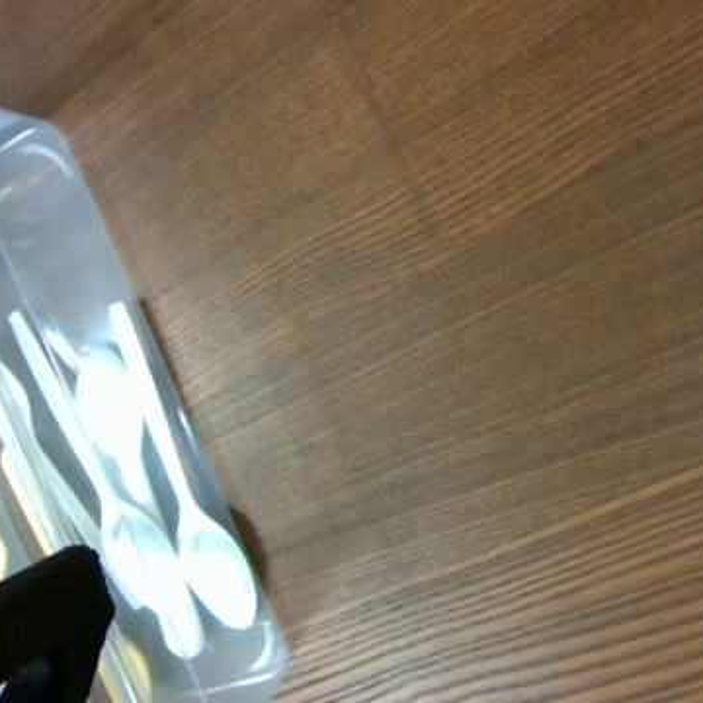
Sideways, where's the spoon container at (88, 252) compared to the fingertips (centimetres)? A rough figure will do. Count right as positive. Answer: -16
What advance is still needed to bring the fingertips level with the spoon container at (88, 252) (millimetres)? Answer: 221
